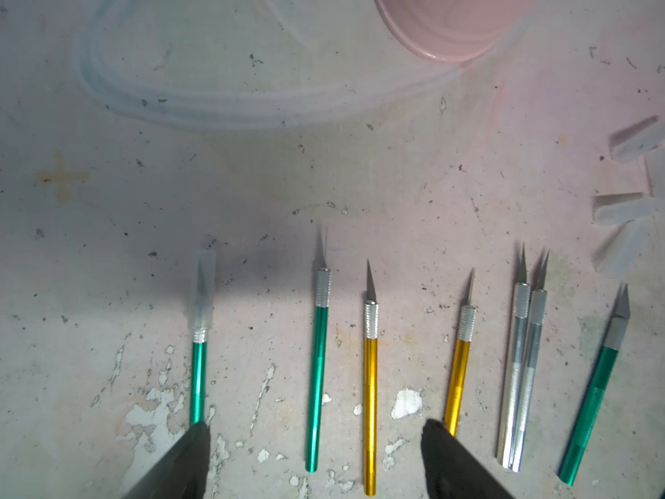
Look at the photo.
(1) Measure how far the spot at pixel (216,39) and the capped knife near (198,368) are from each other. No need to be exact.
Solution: 16cm
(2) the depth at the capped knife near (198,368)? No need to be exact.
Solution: 15cm
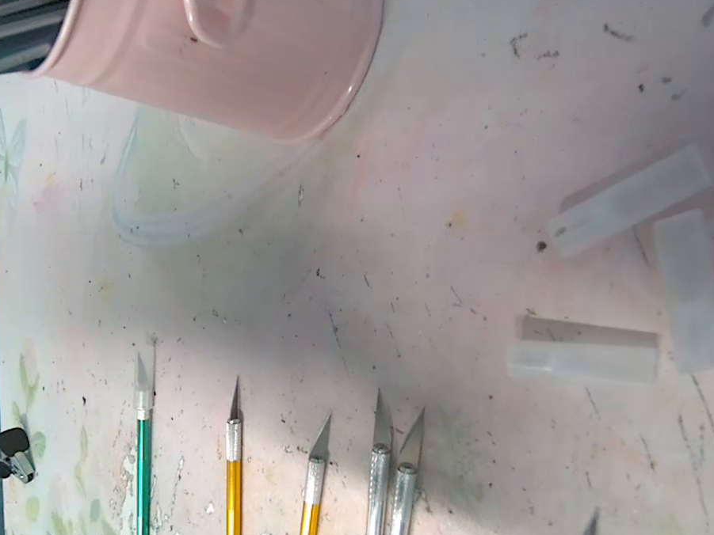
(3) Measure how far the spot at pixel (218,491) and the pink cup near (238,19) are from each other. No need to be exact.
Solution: 23cm
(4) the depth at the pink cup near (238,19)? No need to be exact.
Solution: 18cm
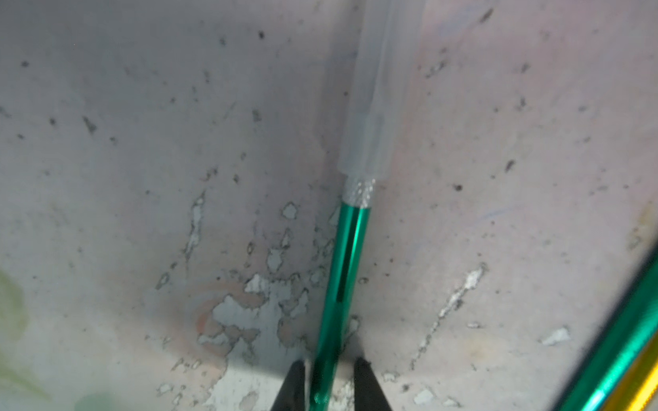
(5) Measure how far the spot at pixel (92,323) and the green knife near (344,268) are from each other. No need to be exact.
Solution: 9cm
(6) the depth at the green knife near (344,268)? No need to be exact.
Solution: 8cm
